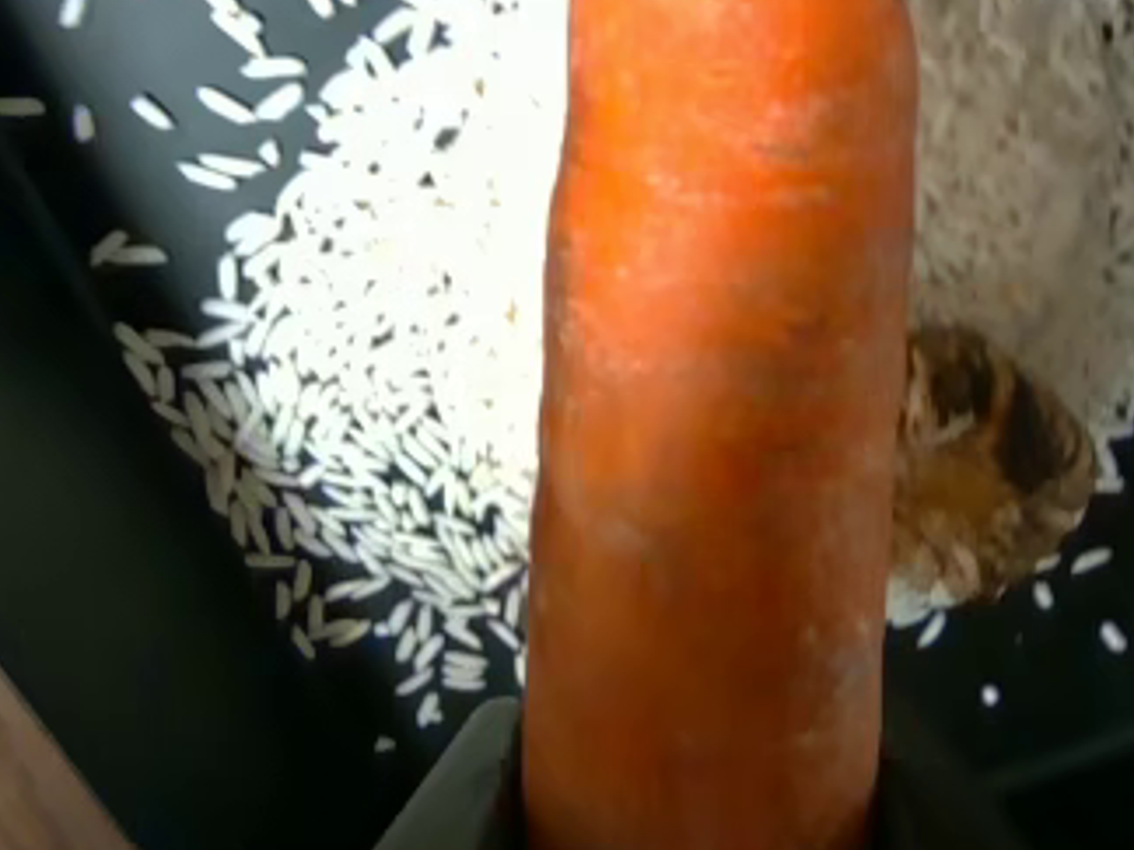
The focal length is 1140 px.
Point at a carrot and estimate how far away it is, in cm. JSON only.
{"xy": [733, 218], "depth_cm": 6.8}
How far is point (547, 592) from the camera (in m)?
0.07
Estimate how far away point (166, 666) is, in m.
0.14
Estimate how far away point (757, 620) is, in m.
0.07
